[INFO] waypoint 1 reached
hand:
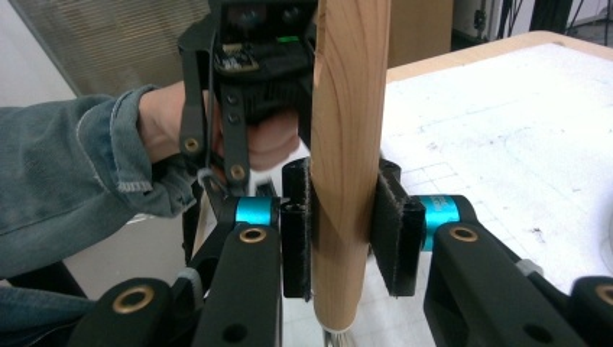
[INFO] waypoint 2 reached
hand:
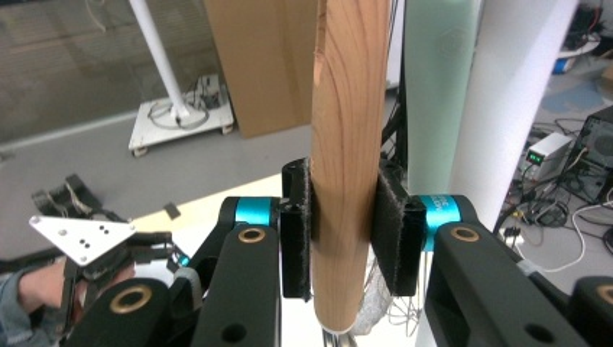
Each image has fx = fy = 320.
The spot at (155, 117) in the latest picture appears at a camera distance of 220.8 centimeters.
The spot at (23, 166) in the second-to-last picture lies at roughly 27.9 centimeters from the camera.
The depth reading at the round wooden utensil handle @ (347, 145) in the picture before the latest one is 8.5 centimeters.
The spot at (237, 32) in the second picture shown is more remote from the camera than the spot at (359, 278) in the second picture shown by 151.8 centimeters.
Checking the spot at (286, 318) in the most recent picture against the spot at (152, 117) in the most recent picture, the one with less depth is the spot at (286, 318) in the most recent picture.
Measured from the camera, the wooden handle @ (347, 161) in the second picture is 8.6 centimeters away.
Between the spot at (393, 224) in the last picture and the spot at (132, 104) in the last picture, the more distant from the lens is the spot at (132, 104) in the last picture.
